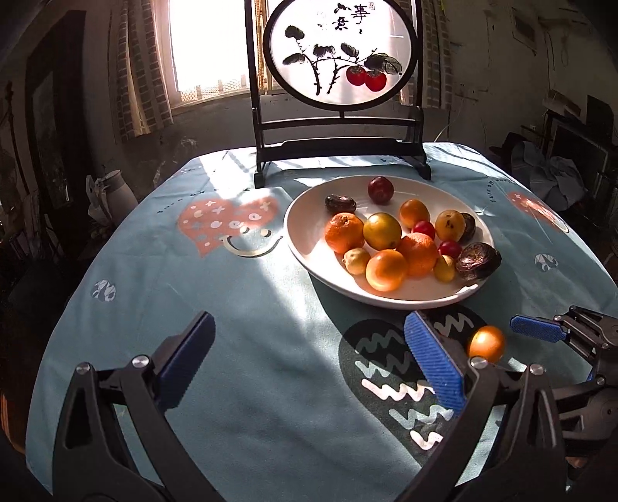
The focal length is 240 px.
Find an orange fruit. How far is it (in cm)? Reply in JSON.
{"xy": [387, 267], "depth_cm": 19.7}
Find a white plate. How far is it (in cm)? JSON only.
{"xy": [305, 220], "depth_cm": 30.2}
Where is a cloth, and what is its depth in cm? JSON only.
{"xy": [308, 399], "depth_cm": 14.9}
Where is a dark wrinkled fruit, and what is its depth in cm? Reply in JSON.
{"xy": [479, 260], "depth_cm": 17.3}
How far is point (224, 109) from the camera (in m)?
0.915
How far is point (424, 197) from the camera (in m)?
0.337
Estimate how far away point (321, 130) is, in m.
1.008
